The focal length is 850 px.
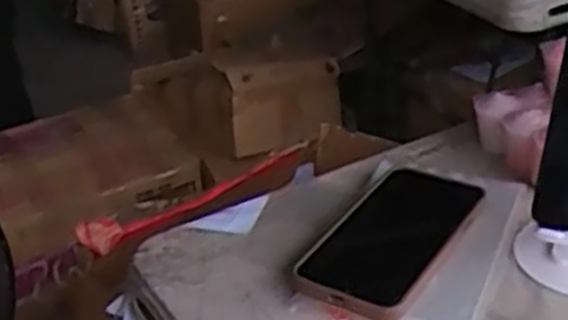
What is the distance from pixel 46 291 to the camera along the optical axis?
1.672 meters

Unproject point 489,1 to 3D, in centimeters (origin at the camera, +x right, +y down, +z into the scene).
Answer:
(27.7, -21.3, 113.9)

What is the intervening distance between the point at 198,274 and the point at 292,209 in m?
0.100

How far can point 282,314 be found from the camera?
553 mm

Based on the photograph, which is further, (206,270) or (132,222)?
(132,222)

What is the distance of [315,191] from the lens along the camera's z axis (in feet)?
2.229

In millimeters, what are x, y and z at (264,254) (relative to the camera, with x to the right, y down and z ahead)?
(-14, 69, 617)

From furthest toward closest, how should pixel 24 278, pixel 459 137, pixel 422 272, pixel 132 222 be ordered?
pixel 24 278, pixel 132 222, pixel 459 137, pixel 422 272

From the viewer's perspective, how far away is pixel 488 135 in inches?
28.58

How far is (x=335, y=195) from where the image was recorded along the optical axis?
661 millimetres

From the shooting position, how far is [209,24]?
2.753 metres

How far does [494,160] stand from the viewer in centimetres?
74.1

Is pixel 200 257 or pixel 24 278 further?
pixel 24 278

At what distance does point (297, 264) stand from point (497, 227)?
153mm

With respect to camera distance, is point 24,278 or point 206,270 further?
point 24,278

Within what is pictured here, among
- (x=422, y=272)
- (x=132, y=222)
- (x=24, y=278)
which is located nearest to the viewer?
(x=422, y=272)

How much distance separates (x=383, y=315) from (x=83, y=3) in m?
2.343

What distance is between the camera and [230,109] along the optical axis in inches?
68.77

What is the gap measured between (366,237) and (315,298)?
0.064 metres

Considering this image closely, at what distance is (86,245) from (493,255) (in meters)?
0.510

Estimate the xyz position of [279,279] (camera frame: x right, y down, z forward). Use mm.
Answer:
(-3, 82, 583)

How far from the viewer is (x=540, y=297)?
1.863ft

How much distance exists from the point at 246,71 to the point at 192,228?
1142 mm
